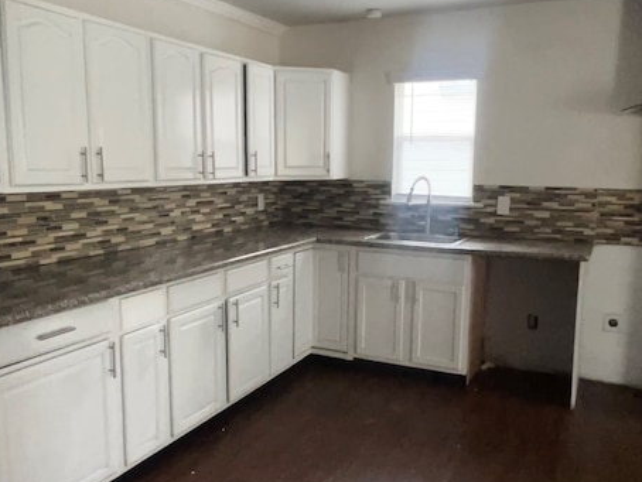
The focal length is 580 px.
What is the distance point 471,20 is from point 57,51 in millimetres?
2597

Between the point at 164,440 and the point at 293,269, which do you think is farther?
the point at 293,269

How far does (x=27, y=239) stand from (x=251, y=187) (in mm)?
1841

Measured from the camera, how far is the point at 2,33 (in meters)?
2.18

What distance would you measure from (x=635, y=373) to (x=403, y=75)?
8.10 ft

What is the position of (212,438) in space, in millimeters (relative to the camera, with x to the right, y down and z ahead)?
(-547, 1003, 2933)

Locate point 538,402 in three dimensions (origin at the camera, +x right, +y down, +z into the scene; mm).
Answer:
(1281, 952, 3411)

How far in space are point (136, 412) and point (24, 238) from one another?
93 cm

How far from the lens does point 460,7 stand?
378cm

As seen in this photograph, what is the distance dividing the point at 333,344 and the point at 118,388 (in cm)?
180

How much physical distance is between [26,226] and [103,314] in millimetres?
685

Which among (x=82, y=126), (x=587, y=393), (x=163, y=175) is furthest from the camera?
(x=587, y=393)

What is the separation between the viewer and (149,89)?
2854 mm

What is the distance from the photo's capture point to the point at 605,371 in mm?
3723

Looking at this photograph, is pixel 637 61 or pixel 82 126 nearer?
pixel 82 126

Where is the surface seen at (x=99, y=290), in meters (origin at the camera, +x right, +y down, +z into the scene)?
(-0.85, 0.19, 2.25)

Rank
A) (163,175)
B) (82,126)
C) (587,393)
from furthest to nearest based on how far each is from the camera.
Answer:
(587,393), (163,175), (82,126)

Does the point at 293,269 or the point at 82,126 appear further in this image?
the point at 293,269

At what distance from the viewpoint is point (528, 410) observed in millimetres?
3294

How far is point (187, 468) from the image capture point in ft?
8.72

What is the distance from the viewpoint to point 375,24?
4.12 metres

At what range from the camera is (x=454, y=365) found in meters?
3.58

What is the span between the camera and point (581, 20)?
357 centimetres
